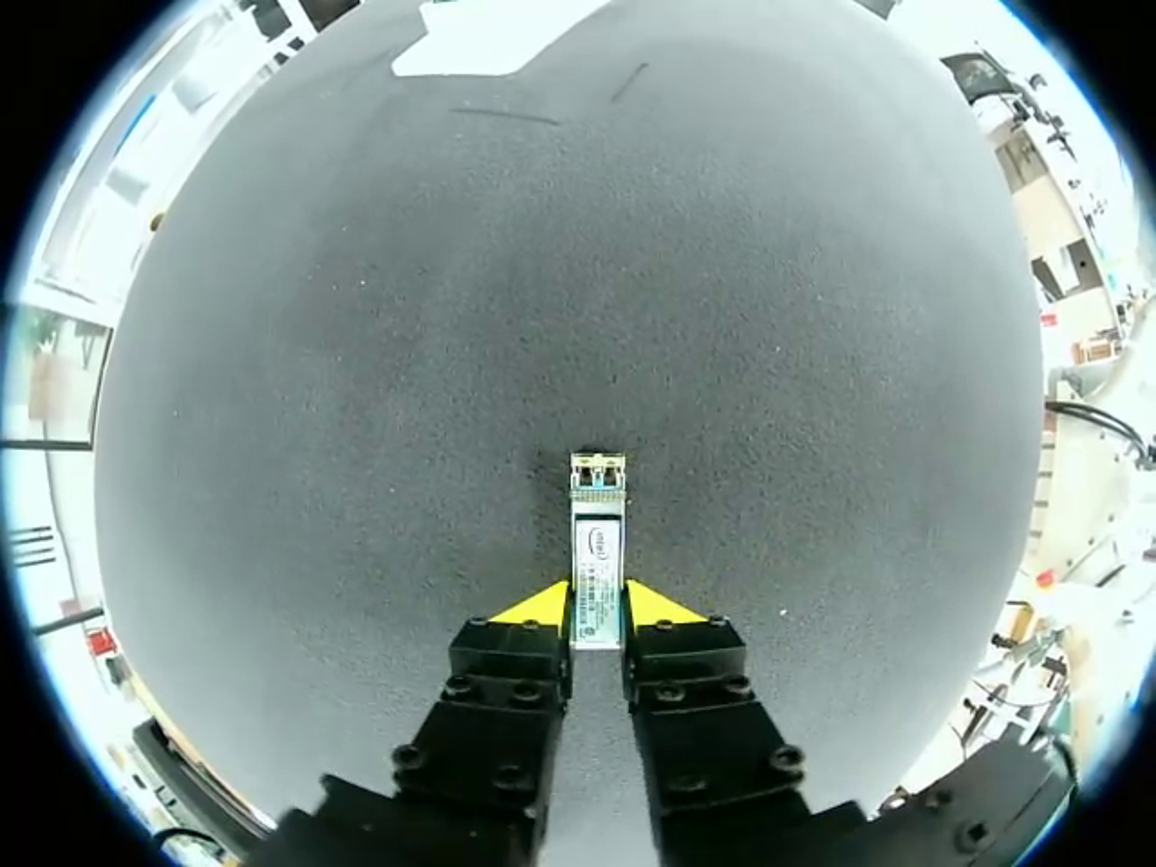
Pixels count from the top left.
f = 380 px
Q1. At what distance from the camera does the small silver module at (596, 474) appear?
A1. 100 millimetres

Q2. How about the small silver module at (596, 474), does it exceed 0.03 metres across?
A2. no

